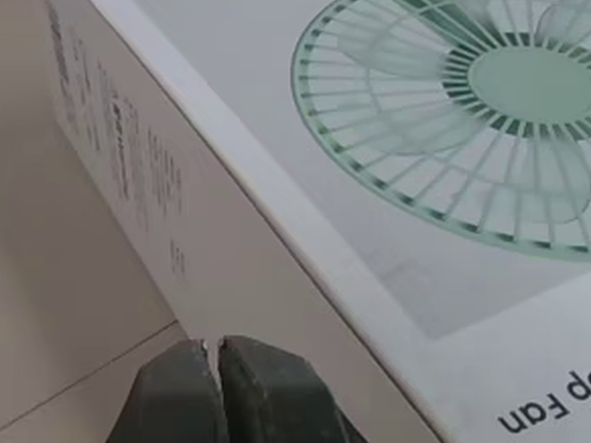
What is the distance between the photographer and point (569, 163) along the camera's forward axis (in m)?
0.172

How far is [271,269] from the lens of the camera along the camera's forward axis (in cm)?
16.1

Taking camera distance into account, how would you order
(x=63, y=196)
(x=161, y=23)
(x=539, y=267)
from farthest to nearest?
(x=63, y=196)
(x=161, y=23)
(x=539, y=267)

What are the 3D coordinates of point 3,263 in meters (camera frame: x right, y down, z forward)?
(-0.096, 0.013, 0.256)

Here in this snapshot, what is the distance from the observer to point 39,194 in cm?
28.1

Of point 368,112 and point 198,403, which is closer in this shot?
point 198,403

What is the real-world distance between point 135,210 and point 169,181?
1.55 inches

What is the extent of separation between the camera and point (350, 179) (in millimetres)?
162

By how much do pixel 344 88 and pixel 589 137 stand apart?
5.2 cm

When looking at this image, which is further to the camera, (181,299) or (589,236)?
(181,299)

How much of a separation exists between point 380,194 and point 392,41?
53mm

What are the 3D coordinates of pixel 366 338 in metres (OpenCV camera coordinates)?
(0.012, 0.020, 0.137)

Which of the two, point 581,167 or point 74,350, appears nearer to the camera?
point 581,167

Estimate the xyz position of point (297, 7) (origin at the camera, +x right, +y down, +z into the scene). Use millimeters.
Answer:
(0, -53, 209)

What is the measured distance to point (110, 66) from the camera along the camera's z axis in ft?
0.704

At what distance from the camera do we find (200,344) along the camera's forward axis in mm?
96

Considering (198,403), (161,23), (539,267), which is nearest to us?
(198,403)

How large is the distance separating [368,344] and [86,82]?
144 mm

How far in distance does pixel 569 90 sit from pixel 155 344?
128mm

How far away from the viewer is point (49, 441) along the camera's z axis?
0.684 ft

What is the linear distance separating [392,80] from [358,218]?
46mm

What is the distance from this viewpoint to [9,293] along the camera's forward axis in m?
0.247

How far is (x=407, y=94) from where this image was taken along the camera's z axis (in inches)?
7.24
